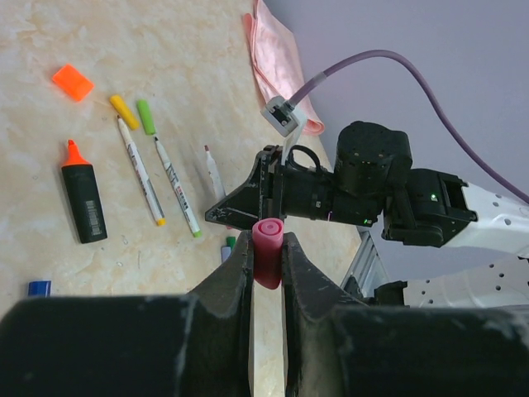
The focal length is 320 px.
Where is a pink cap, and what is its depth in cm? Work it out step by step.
Pixel: (267, 231)
Edge pixels: (267, 218), (267, 288)
Apparent size = 288 − 218 = 70 px
True size ≈ 2.9 cm
Depth = focal length × true size ÷ apparent size = 320 × 2.9 ÷ 70 = 13.3 cm
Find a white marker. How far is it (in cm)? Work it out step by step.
Pixel: (147, 188)
Edge pixels: (118, 116), (162, 225)
Apparent size = √((162 − 118)² + (225 − 116)²) = 118 px
True size ≈ 13.2 cm
Depth = focal length × true size ÷ apparent size = 320 × 13.2 ÷ 118 = 35.8 cm
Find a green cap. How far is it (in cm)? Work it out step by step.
Pixel: (145, 116)
Edge pixels: (140, 99), (151, 135)
Apparent size = √((151 − 140)² + (135 − 99)²) = 38 px
True size ≈ 4.5 cm
Depth = focal length × true size ÷ apparent size = 320 × 4.5 ÷ 38 = 37.9 cm
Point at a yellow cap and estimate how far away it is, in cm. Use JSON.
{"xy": [116, 101], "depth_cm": 35.9}
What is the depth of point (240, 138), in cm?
54.7
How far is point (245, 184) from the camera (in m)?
0.379
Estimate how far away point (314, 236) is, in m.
0.667
